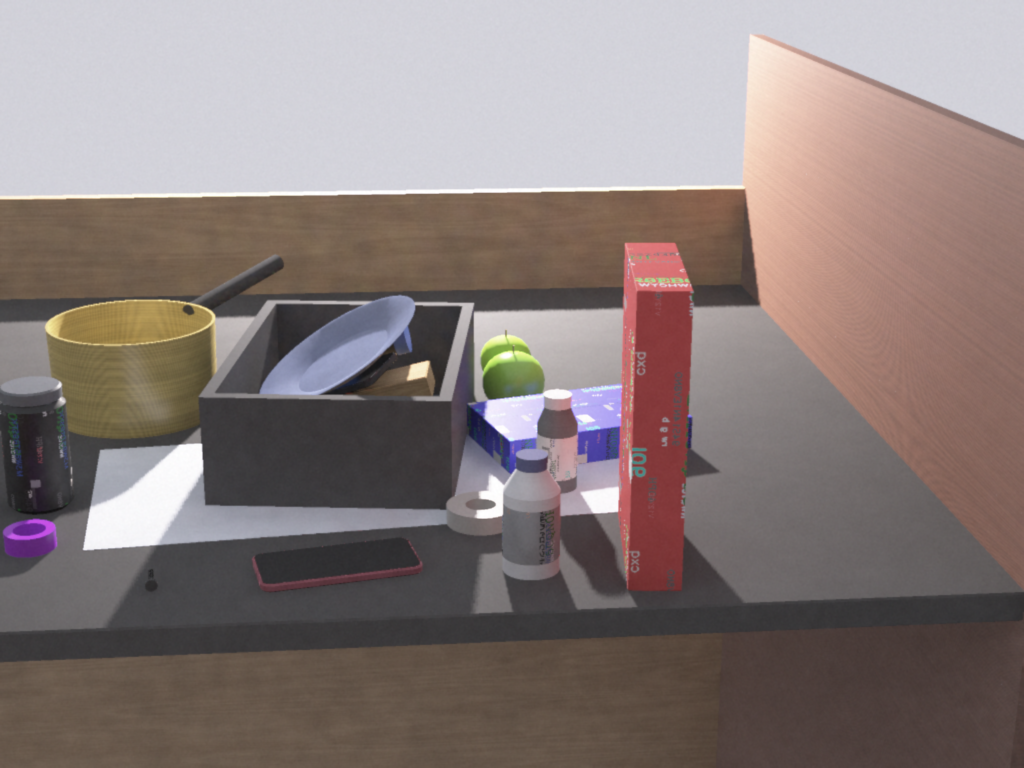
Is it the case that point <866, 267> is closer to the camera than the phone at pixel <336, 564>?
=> No.
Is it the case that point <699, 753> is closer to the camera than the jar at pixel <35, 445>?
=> No.
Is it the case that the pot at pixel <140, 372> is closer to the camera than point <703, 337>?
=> Yes.
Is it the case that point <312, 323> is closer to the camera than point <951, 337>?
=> No.
